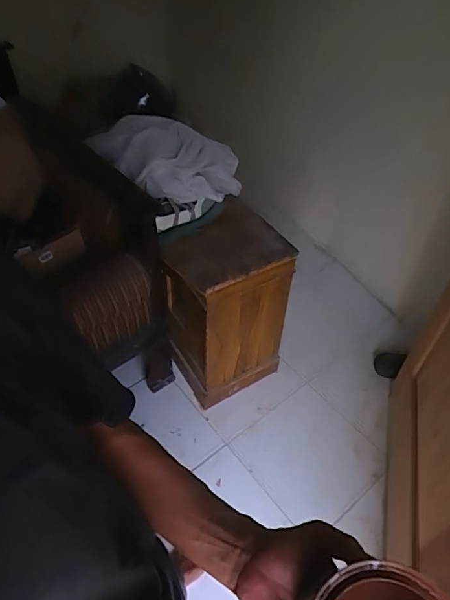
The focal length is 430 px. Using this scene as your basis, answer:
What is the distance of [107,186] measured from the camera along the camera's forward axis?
1247mm

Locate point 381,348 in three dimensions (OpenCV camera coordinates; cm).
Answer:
(61.8, 19.2, 169.2)

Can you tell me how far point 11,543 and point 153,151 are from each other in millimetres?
1171

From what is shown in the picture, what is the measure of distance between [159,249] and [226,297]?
0.232 m

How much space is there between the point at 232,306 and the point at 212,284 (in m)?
0.113

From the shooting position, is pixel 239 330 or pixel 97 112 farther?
pixel 97 112

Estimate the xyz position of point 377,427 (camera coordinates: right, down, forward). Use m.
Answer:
(0.537, 0.449, 1.509)

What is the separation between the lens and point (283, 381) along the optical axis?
1627 mm

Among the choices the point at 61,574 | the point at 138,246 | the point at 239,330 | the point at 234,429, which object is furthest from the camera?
the point at 234,429

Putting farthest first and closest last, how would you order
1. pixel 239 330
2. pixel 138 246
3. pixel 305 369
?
1. pixel 305 369
2. pixel 239 330
3. pixel 138 246

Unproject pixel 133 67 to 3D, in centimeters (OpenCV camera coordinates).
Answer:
(-31.8, -81.2, 148.9)

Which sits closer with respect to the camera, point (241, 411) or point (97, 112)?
point (241, 411)

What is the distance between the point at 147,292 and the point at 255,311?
337mm

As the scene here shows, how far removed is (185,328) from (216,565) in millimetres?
1136

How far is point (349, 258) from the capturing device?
2.114m

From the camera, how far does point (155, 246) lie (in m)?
1.192

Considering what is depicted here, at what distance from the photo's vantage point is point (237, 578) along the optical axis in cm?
38.3

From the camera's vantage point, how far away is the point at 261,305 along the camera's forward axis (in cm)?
133.3

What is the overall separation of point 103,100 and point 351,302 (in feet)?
4.268

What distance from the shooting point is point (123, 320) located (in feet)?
4.272

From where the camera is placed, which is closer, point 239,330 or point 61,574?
point 61,574

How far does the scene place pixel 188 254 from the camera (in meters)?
1.222

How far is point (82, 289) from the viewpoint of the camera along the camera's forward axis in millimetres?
1361
